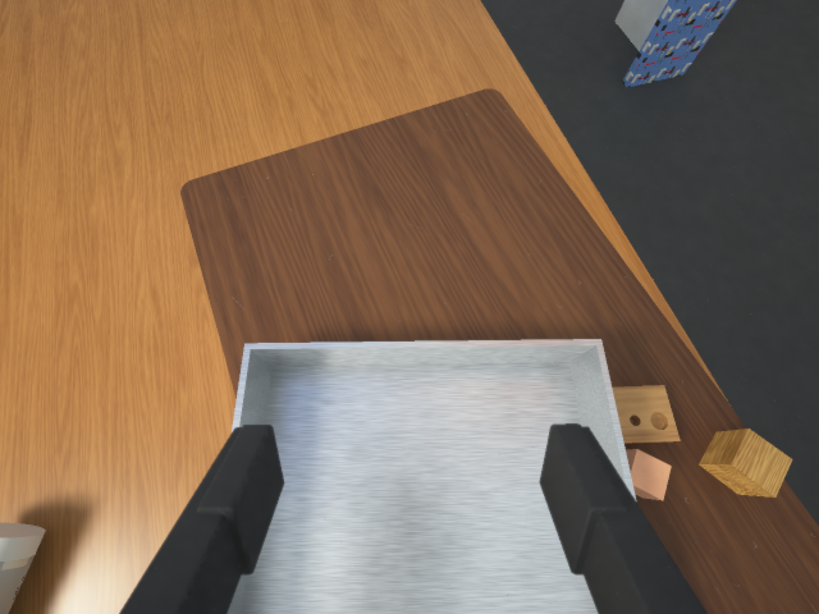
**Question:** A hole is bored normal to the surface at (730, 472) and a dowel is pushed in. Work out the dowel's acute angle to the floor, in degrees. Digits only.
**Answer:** 1

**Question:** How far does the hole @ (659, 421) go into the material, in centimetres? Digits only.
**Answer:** 0.6

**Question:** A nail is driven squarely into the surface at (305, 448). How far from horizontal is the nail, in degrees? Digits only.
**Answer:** 90

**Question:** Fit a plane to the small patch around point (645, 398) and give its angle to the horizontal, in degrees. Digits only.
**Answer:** 0

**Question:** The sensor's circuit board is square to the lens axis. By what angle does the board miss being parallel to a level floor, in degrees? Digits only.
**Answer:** 22

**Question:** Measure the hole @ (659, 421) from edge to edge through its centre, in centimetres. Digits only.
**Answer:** 1.5

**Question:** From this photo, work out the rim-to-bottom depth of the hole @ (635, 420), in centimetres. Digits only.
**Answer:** 1.1

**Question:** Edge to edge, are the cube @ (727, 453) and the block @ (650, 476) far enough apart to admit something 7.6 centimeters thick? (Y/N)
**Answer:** N

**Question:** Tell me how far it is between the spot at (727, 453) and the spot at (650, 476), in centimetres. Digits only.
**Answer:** 7.2

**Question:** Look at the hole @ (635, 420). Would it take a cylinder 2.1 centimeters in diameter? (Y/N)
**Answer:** N

